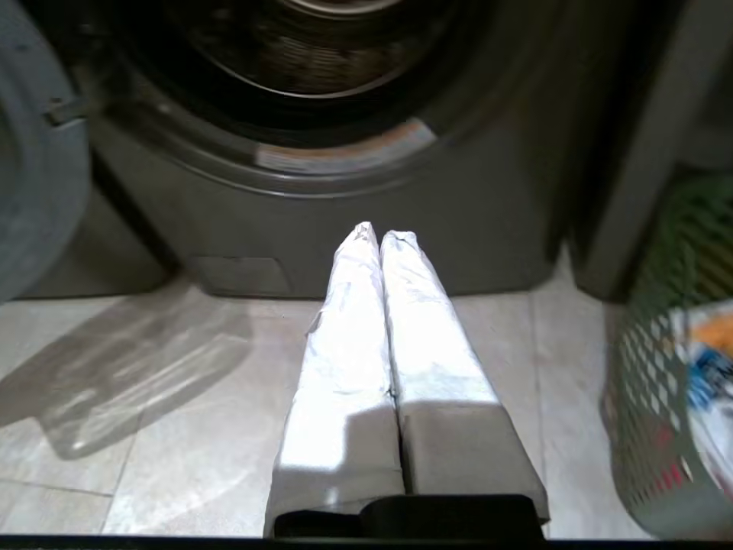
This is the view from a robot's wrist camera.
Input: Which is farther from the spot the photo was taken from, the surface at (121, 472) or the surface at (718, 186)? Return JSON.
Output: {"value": "surface at (121, 472)"}
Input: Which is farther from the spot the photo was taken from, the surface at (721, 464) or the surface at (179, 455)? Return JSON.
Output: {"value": "surface at (179, 455)"}
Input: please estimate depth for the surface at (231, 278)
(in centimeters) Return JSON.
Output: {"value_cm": 90}
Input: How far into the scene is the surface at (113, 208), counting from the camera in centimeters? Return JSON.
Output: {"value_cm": 82}
